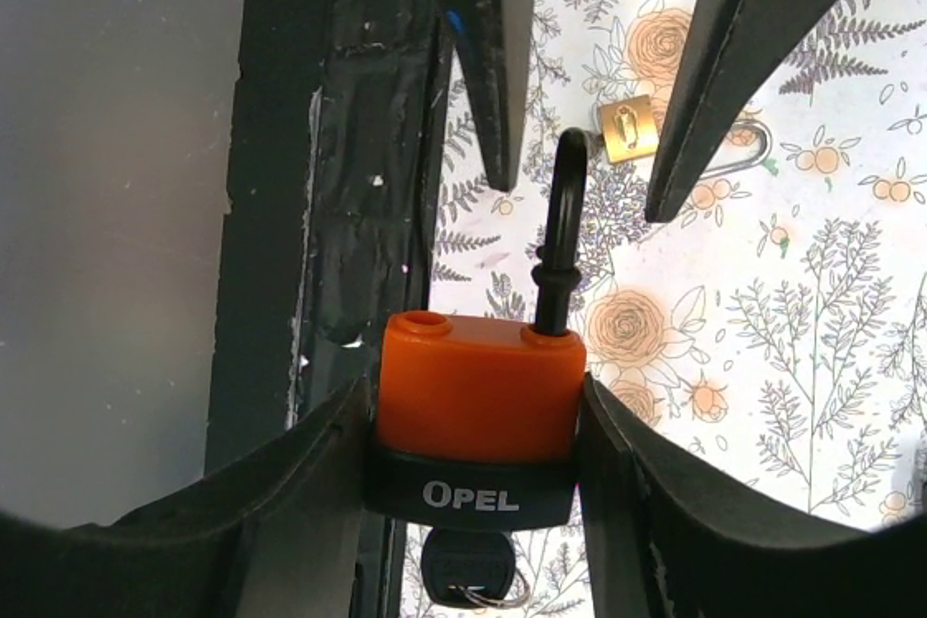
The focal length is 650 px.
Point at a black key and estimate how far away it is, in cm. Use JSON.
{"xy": [470, 567], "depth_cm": 14.9}
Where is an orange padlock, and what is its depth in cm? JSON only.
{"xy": [481, 394], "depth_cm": 13.0}
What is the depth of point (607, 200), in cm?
33.9
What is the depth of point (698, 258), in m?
0.330
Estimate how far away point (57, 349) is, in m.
0.417
